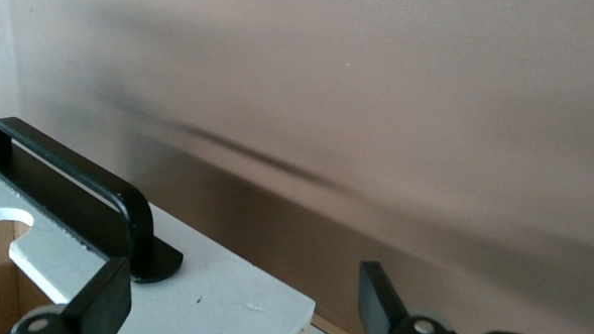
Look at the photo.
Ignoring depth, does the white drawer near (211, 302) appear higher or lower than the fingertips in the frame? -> lower
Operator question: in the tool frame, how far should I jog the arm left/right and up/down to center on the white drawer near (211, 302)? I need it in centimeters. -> 1.8 centimeters left, 2.3 centimeters down
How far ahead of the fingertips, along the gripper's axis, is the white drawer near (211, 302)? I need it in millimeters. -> 13 millimeters
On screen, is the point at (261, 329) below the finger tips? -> yes
